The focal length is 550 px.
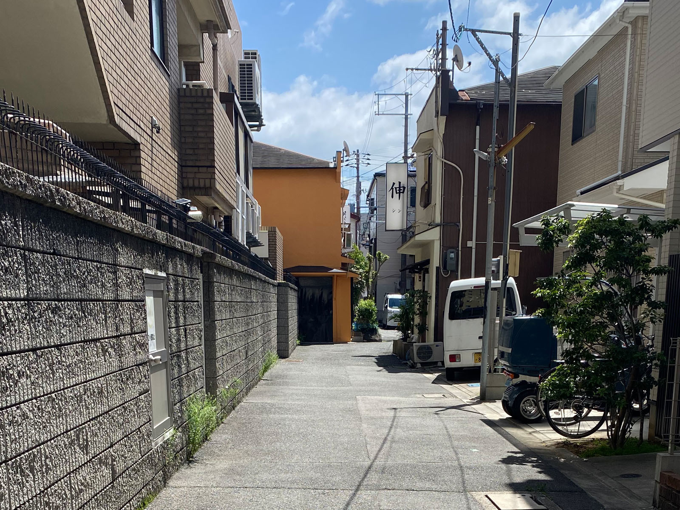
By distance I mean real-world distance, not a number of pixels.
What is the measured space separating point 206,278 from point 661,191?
844cm

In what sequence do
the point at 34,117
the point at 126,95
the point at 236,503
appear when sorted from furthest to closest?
the point at 126,95 > the point at 236,503 > the point at 34,117

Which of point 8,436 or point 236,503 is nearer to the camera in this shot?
point 8,436

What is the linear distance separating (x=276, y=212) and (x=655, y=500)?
23956 mm

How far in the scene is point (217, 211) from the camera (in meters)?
12.3

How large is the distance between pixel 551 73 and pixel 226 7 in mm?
12776

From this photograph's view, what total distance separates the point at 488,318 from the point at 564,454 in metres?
4.44

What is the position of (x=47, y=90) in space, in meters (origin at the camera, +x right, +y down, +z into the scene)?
(-3.37, -1.89, 6.32)

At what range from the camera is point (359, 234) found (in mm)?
70062

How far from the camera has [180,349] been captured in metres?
5.81

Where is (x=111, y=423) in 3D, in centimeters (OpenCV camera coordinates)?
(-161, 118, 385)

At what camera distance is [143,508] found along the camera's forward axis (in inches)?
172

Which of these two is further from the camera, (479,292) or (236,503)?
(479,292)

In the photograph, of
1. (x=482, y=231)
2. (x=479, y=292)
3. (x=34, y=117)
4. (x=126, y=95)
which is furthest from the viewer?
(x=482, y=231)

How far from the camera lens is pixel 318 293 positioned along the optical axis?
2630 centimetres

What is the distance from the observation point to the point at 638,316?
9086mm

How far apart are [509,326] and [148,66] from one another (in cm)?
669

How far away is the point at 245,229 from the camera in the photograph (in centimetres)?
1658

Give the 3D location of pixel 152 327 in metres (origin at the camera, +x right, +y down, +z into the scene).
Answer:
(-1.70, 0.65, 4.98)

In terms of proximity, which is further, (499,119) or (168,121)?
(499,119)

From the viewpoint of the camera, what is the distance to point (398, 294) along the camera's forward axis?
130 feet

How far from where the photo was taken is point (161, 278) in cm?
519

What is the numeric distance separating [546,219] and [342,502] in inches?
170
